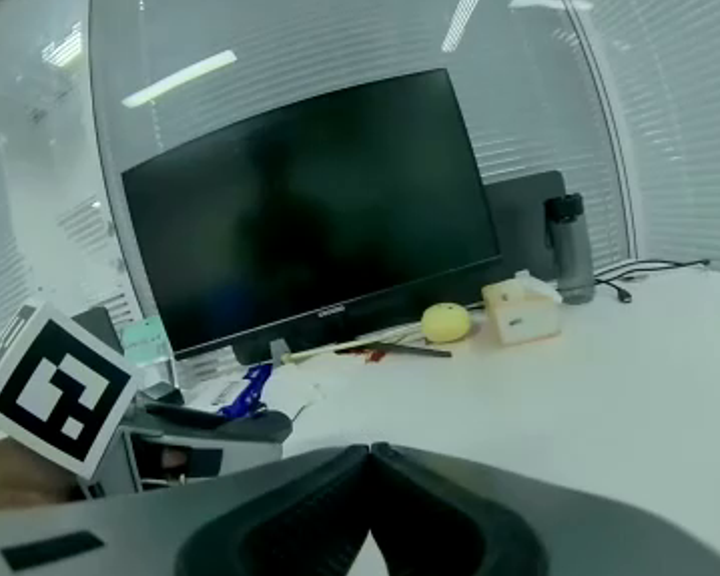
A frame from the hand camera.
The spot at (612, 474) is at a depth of 16.9 centimeters.
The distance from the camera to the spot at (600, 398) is 25.3 centimeters.
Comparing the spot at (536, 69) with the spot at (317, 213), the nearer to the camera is the spot at (317, 213).
